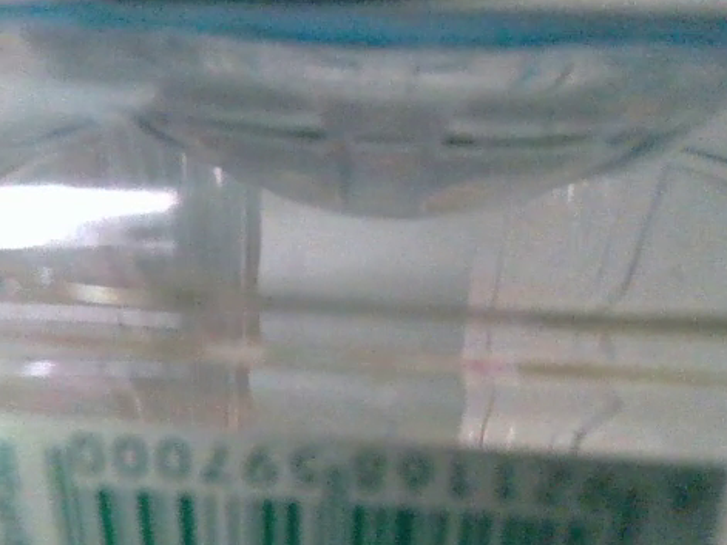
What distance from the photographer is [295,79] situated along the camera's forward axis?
0.471 meters

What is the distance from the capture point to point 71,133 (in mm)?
437

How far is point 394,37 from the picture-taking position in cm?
47.7

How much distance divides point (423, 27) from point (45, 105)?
0.294 m

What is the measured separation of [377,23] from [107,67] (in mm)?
213

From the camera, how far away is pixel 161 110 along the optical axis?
0.451m

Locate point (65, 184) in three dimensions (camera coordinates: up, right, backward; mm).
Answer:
(63, -214, -423)

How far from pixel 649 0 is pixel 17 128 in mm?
494

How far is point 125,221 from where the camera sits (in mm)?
415

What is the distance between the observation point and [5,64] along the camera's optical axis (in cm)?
46.4

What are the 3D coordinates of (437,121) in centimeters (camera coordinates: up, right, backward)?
(11.3, 5.5, -46.4)

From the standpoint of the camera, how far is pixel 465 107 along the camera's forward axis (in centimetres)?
46.0

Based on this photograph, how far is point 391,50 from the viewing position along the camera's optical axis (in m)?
0.475

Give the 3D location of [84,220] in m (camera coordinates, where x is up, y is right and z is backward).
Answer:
(0.037, -0.195, -0.412)

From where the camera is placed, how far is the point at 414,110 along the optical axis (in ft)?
1.532
